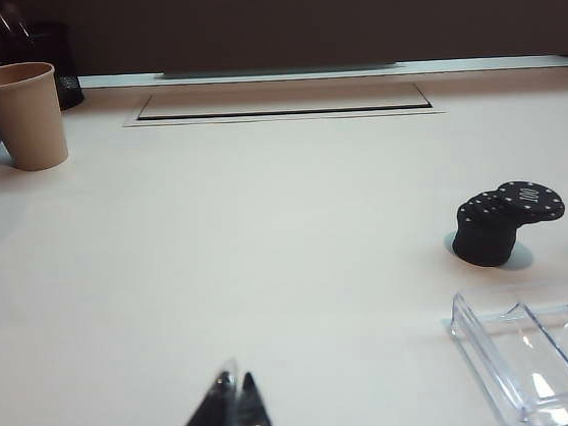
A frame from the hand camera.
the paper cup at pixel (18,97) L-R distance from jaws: 236 mm left
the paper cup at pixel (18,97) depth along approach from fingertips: 359 mm
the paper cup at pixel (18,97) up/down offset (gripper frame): 41 mm down
